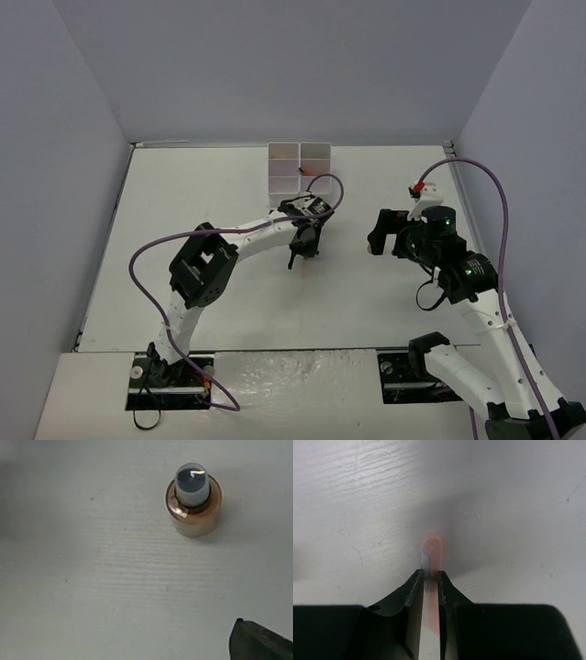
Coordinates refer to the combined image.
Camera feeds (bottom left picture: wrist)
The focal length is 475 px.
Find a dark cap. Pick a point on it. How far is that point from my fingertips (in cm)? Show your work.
Where the fingertips would meet: pixel (86, 628), depth ≈ 14.9 cm
Dark cap: pixel (194, 502), depth ≈ 28.7 cm
Forward = object depth − fingertip depth = 28.7 − 14.9 = 13.8 cm
Right of the fingertips ≈ 6.6 cm
Down from the fingertips ≈ -5.6 cm
Straight-line distance = √(forward² + right² + down²) = √(13.8² + 6.6² + (-5.6)²) = 16.3 cm
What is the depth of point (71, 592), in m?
0.38
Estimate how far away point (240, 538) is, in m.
0.35
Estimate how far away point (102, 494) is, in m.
0.38
